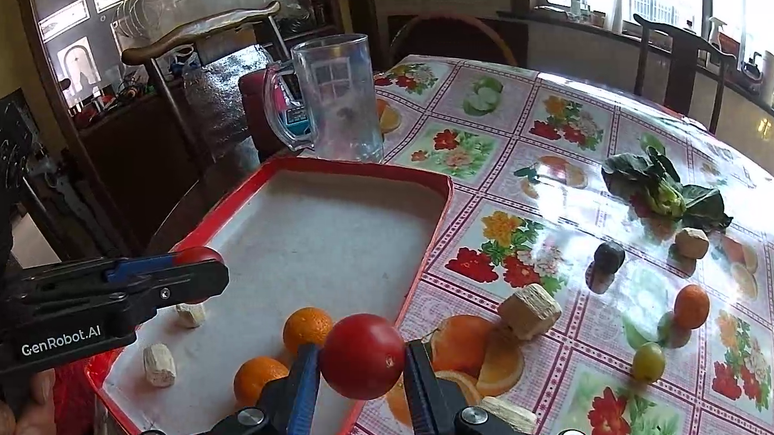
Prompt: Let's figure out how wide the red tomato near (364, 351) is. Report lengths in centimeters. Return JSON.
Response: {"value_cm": 2.8}

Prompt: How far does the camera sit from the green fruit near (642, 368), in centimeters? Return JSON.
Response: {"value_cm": 15.4}

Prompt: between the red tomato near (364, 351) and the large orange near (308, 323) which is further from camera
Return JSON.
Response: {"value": "large orange"}

